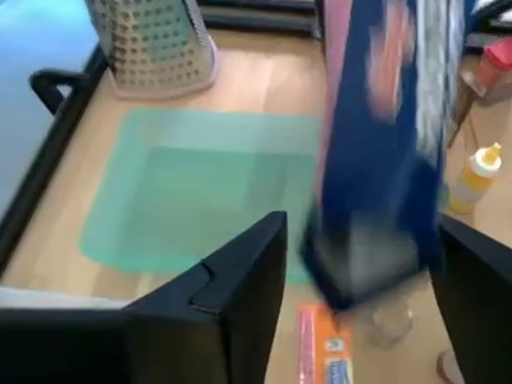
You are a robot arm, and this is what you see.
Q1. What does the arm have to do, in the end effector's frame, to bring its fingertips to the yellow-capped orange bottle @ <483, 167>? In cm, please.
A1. In the end effector's frame, the offset from the fingertips to the yellow-capped orange bottle @ <483, 167> is 16.3 cm right, 10.2 cm down and 30.9 cm forward.

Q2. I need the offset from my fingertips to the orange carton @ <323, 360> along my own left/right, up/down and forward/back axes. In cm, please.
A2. 0.6 cm left, 18.5 cm down and 13.5 cm forward in the hand's frame.

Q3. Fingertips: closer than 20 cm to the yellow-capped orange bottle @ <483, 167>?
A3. Nope.

